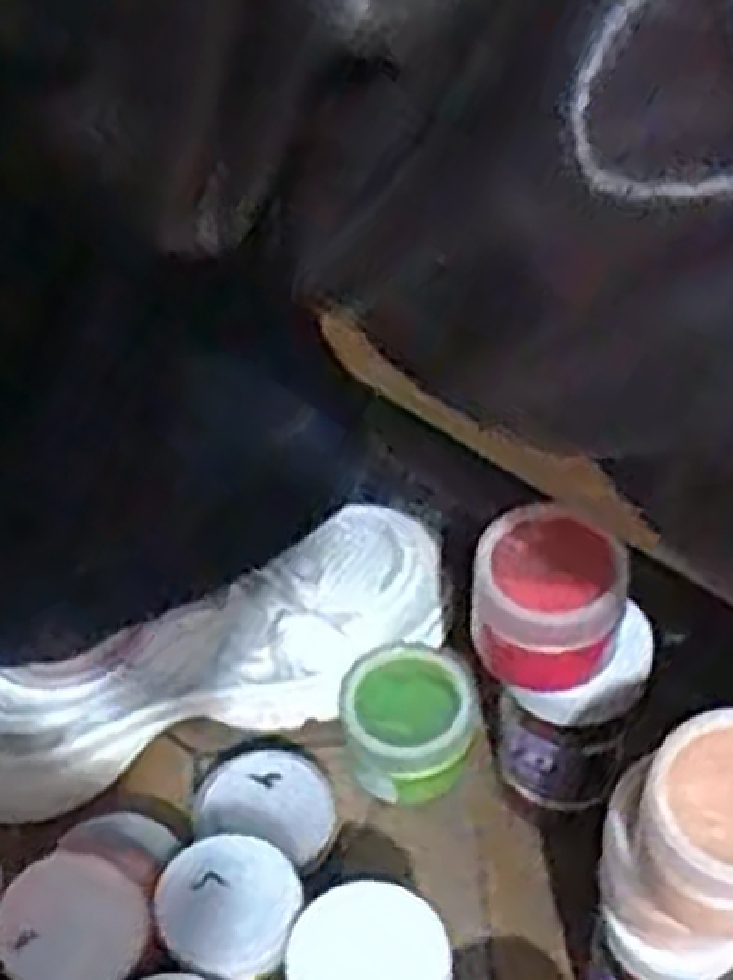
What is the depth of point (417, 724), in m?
0.654
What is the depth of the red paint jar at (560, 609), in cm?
56.7
